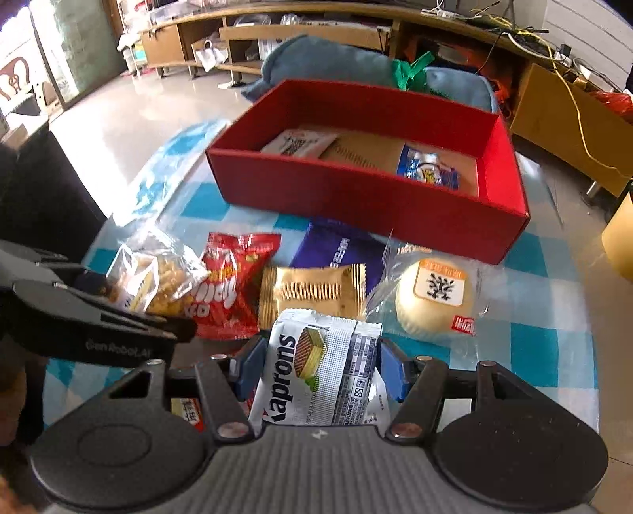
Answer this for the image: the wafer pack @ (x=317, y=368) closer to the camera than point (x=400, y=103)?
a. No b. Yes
b. Yes
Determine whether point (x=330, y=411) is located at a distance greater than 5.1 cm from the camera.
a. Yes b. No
a. Yes
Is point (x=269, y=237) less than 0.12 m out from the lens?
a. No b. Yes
a. No
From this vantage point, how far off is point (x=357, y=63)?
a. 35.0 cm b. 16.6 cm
a. 35.0 cm
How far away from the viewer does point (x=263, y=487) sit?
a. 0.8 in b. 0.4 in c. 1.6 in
c. 1.6 in
